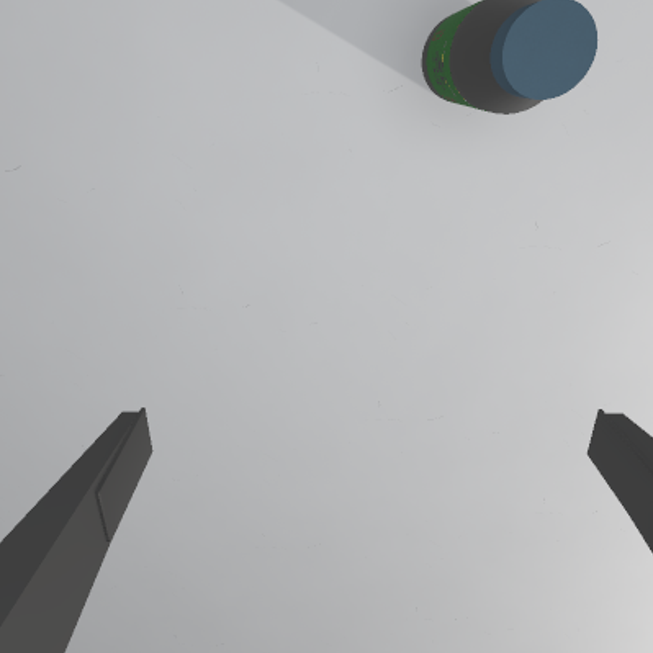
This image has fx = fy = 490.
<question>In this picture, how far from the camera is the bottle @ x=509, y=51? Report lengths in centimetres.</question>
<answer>Its depth is about 15.4 cm.</answer>
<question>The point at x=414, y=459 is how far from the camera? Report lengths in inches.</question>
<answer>About 14.9 in from the camera.</answer>
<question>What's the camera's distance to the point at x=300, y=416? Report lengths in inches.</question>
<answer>The camera is 14.2 in from the point at x=300, y=416.</answer>
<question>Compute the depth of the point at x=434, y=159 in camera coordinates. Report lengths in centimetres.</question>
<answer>About 27.5 cm from the camera.</answer>
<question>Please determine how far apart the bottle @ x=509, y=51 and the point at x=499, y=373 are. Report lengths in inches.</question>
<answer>They're about 9.1 in apart.</answer>
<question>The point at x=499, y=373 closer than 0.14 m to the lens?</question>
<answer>no</answer>
